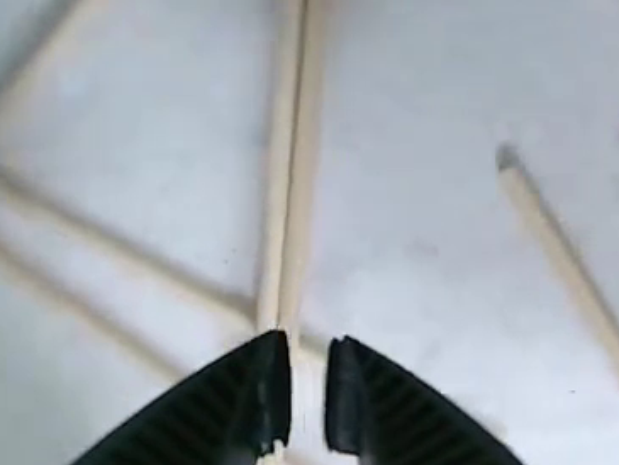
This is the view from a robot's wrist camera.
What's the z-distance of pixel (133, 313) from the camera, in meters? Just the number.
0.196
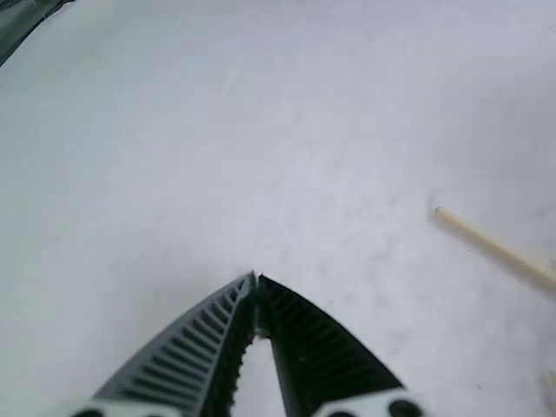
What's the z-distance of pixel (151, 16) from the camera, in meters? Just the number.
0.322
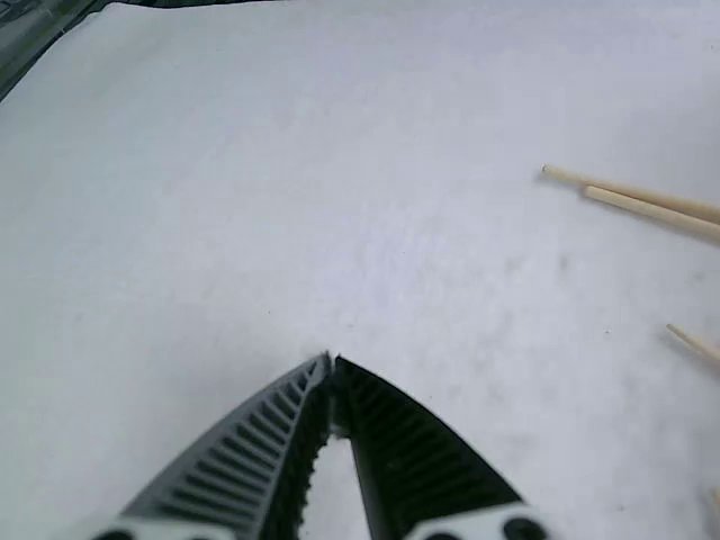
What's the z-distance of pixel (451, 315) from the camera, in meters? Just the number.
0.202
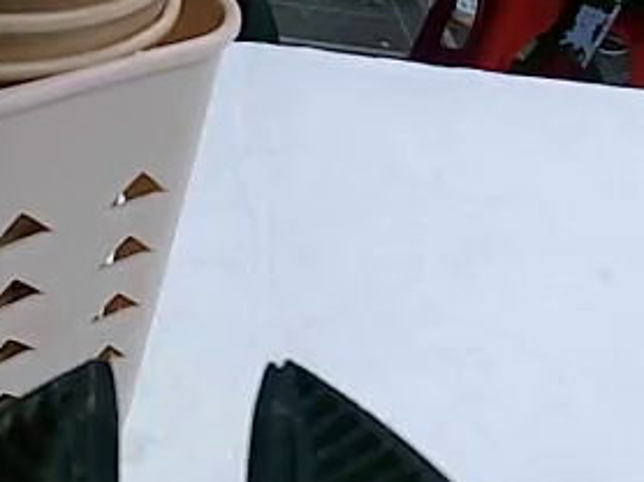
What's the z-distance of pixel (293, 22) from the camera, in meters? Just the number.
1.766
